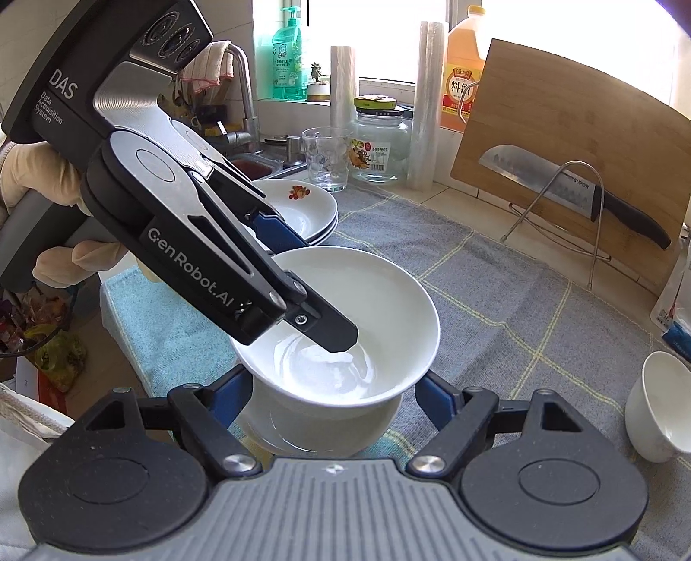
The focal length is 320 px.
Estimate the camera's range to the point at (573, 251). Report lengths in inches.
15.5in.
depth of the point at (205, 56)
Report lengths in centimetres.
53.7cm.
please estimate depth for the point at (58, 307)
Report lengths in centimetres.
125.8cm.
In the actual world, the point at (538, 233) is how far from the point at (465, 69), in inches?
11.8in.
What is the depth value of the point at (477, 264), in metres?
0.366m.
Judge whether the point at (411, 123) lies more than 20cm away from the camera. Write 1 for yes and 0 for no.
1
